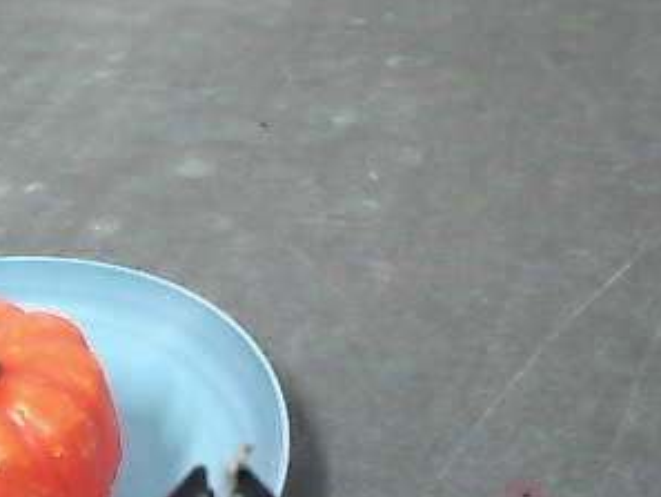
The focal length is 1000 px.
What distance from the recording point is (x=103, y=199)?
44.6cm

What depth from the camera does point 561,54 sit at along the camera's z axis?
0.581 metres

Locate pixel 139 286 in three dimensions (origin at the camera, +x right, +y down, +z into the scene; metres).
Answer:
(-0.066, 0.013, 0.344)

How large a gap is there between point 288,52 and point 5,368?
0.381 meters

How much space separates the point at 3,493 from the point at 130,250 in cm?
18.7

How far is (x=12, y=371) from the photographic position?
0.248 meters

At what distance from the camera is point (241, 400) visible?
0.305 m

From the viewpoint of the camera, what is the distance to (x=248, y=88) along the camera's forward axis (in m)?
0.554

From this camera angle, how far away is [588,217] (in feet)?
1.400

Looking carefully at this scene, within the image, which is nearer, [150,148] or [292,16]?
[150,148]

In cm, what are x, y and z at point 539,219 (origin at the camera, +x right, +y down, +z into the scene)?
(8.5, -1.2, 42.5)

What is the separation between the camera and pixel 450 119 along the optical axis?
511 millimetres

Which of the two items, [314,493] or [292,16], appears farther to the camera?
[292,16]

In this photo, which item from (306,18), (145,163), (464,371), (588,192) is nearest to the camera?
(464,371)

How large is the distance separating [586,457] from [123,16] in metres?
0.466

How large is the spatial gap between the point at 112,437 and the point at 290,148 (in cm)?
24.6

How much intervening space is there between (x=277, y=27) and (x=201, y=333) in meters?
0.349

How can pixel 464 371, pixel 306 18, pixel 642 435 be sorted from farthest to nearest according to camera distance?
pixel 306 18 → pixel 464 371 → pixel 642 435

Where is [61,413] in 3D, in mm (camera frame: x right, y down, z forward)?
(-66, 41, 241)

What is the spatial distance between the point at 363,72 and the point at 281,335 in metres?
0.247

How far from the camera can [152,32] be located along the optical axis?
63.3 cm

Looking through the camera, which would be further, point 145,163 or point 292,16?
point 292,16

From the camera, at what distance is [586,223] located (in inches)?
16.58
